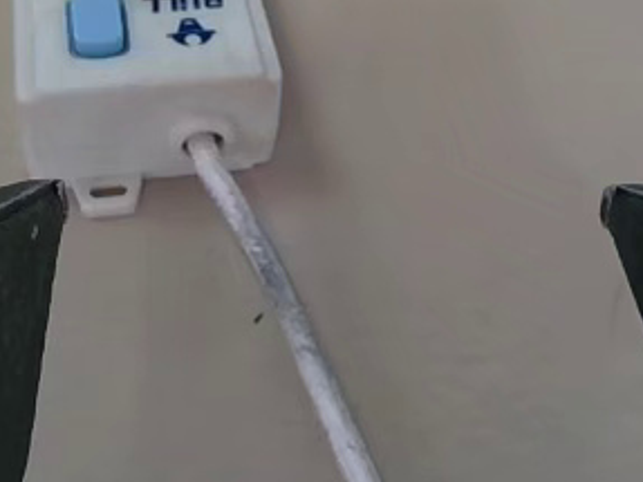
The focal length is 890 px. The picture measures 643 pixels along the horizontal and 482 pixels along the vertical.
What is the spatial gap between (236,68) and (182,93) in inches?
0.51

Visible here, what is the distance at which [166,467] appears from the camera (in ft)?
0.579

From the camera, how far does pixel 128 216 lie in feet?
0.699

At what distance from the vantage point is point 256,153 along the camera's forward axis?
21.0cm

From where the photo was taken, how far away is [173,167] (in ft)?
0.678

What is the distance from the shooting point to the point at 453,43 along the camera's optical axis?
263 mm

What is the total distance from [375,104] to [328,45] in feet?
0.080

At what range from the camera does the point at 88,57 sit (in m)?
0.186

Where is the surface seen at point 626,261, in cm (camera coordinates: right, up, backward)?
(3.6, -0.2, -10.8)

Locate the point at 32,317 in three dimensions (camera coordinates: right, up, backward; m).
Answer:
(-0.030, -0.008, -0.091)

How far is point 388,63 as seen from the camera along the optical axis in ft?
0.832

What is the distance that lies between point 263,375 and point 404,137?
8.1cm

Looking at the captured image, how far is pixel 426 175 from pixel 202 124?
0.215 feet

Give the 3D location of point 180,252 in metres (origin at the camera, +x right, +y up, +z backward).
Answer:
(-0.033, -0.002, -0.209)

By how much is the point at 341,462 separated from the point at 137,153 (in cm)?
8.1

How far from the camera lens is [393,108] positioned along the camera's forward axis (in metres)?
0.245

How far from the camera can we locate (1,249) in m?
0.079
